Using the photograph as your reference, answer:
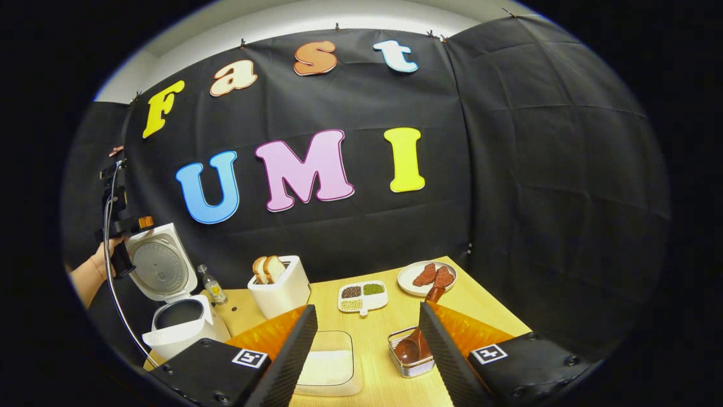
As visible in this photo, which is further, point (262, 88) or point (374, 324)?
point (262, 88)

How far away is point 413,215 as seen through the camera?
2.867 feet

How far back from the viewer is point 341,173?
79.3cm

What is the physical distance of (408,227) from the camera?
878 mm

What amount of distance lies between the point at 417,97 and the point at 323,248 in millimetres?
871

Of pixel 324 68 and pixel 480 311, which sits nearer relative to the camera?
pixel 480 311

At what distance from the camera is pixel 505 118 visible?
26.26 inches

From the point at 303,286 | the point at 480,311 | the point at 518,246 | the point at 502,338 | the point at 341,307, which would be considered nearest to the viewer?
the point at 502,338

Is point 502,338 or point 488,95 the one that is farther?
point 488,95

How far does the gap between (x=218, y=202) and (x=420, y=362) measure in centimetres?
91.5

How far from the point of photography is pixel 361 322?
47.5 centimetres

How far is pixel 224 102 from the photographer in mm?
651

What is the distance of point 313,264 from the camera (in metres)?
0.83

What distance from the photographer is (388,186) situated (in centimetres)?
83.5

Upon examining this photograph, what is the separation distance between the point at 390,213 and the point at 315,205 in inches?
12.28

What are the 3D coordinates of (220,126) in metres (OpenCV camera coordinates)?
(-0.605, -0.385, 0.669)

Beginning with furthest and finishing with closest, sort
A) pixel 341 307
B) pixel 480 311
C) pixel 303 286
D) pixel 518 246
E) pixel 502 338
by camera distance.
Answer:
1. pixel 518 246
2. pixel 303 286
3. pixel 341 307
4. pixel 480 311
5. pixel 502 338

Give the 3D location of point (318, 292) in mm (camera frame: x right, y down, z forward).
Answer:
(-159, 362, 666)

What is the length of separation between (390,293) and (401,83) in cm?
96.9

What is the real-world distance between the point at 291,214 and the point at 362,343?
58.9cm

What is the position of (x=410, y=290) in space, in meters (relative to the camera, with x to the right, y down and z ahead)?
(0.149, 0.297, 0.556)

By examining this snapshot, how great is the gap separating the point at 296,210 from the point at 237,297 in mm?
499

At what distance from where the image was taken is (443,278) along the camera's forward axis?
0.58 metres
